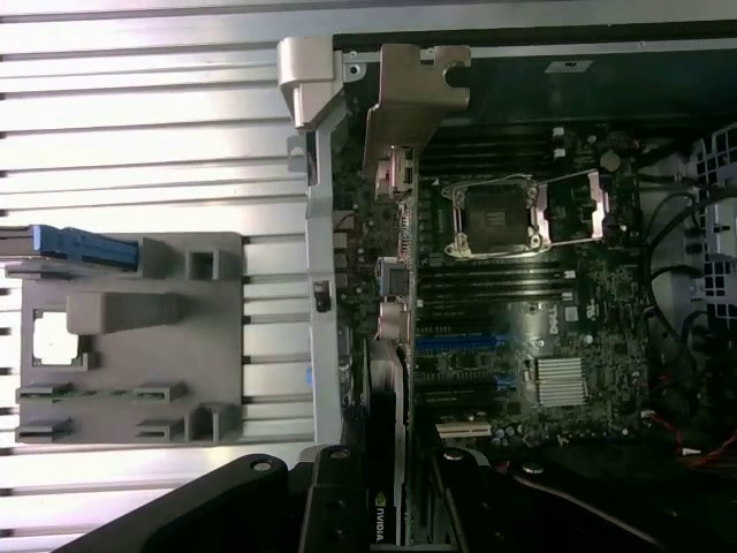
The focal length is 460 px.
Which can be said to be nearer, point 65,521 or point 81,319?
point 81,319

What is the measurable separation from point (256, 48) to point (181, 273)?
23.6 centimetres

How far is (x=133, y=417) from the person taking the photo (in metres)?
0.428

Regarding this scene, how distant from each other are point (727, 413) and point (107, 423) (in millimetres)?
544

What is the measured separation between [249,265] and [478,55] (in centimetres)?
27.7

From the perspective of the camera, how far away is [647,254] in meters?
0.416

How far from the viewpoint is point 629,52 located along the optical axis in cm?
28.8

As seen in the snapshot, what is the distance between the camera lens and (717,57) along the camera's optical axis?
30.1 centimetres

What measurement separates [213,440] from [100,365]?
13.8 cm

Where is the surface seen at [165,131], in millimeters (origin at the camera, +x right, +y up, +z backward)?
(-203, 150, -451)

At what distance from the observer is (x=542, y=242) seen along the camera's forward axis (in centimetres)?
41.9

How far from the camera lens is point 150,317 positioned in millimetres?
379

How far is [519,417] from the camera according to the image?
0.421m

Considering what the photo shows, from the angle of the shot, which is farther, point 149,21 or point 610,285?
point 149,21

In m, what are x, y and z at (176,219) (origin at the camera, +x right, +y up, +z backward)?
(-0.189, 0.062, -0.448)

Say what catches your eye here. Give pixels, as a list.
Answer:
- gpu [390,282]

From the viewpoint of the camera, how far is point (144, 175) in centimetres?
45.0

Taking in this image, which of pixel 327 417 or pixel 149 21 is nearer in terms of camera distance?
pixel 327 417
